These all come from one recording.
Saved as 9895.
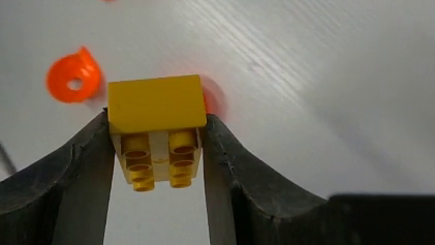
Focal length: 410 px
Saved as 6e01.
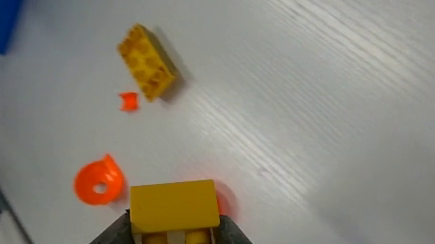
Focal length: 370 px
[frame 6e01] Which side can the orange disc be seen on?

left

